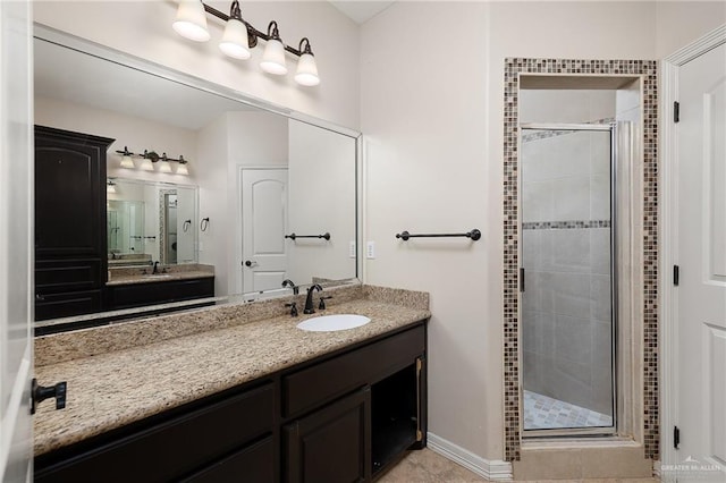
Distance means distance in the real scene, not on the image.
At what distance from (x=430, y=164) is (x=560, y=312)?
1502mm

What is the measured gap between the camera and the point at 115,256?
1.33 m

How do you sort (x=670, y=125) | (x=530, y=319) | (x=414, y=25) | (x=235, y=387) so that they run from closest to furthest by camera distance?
(x=235, y=387)
(x=670, y=125)
(x=414, y=25)
(x=530, y=319)

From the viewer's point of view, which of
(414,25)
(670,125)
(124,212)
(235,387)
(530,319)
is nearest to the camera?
(235,387)

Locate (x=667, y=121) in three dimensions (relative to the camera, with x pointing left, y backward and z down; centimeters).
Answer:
(-155, -170, -61)

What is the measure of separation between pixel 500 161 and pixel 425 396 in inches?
56.2

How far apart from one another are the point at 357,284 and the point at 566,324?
5.02 ft

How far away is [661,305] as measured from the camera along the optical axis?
1731mm

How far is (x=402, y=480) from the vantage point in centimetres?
176

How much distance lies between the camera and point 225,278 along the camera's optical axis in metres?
1.68

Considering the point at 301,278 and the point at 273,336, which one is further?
the point at 301,278

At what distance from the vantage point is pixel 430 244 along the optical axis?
78.7 inches

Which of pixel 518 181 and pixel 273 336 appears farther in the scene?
pixel 518 181

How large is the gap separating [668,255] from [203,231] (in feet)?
7.65

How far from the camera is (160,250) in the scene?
57.6 inches

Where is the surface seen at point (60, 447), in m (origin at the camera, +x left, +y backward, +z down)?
(0.69, -0.76, 0.47)

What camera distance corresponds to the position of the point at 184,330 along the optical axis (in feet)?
4.80

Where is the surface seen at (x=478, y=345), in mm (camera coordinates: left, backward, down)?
(-627, -1814, 565)

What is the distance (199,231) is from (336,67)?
1394 mm

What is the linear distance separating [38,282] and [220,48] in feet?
3.95

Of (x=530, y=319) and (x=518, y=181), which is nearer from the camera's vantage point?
(x=518, y=181)

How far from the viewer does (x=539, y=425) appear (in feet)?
6.57

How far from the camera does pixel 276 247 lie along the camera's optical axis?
194 cm
